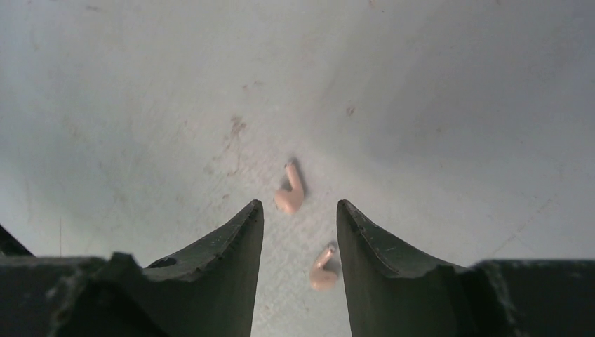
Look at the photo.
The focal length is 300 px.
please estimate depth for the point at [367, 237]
approximately 9.4 centimetres
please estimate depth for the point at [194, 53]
approximately 18.3 centimetres
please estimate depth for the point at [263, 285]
approximately 22.5 centimetres
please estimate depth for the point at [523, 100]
approximately 14.1 centimetres
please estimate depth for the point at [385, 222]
approximately 18.1 centimetres
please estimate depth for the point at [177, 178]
approximately 21.8 centimetres
